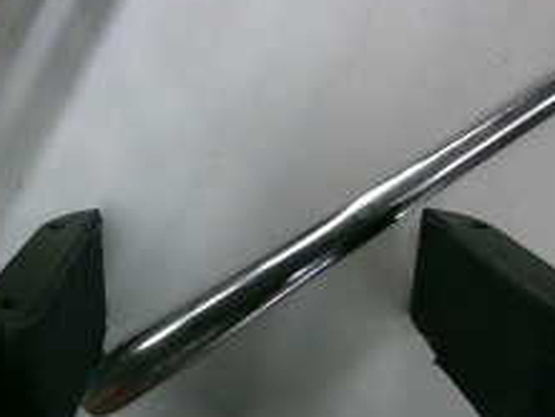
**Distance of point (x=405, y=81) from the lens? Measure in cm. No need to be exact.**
The depth of point (x=405, y=81) is 11 centimetres.

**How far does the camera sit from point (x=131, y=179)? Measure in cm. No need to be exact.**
Seen from the camera, point (x=131, y=179) lies at a depth of 10 centimetres.

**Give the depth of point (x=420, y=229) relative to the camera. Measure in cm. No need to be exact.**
From the lens, point (x=420, y=229) is about 11 centimetres away.

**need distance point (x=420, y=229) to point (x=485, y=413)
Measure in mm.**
The actual distance between point (x=420, y=229) and point (x=485, y=413) is close to 36 millimetres.

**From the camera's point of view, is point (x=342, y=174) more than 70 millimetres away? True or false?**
True

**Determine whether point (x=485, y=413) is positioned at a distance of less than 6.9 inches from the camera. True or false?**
True

